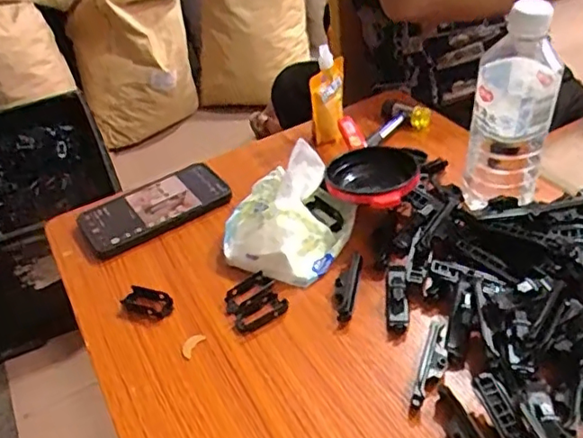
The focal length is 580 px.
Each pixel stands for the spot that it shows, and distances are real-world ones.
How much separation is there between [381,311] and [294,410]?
0.389ft

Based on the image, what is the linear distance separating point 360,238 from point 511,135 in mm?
169

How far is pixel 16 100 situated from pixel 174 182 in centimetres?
121.8

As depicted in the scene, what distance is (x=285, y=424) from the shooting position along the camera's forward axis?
0.440 m

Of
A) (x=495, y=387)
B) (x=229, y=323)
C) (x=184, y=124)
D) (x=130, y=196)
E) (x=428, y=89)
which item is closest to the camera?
(x=495, y=387)

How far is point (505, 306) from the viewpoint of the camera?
0.453m

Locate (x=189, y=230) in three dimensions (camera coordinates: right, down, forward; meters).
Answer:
(-0.110, 0.012, 0.622)

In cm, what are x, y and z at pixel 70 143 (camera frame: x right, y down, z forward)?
(-64.5, -21.9, 169.3)

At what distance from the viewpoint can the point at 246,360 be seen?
1.612ft

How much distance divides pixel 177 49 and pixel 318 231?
1405mm

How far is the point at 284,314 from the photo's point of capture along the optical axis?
0.522 m

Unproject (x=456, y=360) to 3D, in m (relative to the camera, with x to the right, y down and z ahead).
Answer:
(0.132, 0.113, 0.464)

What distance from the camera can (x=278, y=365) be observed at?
0.482 meters

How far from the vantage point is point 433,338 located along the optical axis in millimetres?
474

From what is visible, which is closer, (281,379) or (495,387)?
(495,387)

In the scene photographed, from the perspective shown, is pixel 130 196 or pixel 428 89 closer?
pixel 130 196

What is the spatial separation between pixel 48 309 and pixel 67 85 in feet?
2.518

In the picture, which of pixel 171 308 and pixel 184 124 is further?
pixel 184 124

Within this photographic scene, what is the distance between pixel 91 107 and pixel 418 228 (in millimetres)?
1576

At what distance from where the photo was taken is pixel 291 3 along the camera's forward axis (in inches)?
74.02

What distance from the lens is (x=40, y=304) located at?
1.337 meters

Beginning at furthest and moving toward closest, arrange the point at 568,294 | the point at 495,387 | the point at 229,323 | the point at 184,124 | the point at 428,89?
1. the point at 184,124
2. the point at 428,89
3. the point at 229,323
4. the point at 568,294
5. the point at 495,387

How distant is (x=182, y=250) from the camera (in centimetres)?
59.6
